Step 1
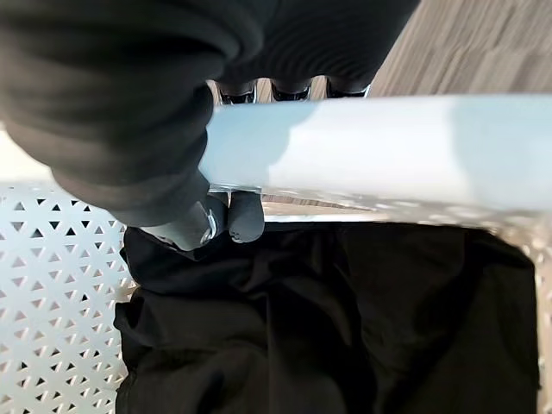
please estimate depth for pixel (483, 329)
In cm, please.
14.9

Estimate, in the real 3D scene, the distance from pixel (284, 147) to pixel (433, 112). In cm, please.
3.4

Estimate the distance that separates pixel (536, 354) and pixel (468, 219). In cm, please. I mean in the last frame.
8.4

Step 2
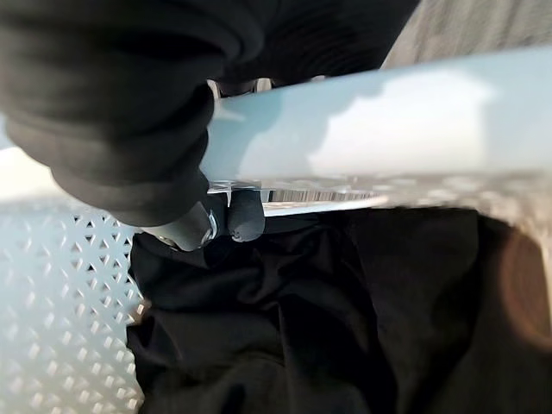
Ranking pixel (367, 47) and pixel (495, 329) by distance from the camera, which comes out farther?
pixel (495, 329)

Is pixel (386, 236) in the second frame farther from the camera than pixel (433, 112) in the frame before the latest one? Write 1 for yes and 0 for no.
1

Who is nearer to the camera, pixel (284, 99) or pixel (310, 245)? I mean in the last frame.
pixel (284, 99)

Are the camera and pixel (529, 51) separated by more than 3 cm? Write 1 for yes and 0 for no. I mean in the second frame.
1

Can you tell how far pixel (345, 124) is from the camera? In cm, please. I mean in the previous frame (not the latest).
6.6

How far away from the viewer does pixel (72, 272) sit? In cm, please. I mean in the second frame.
16.9

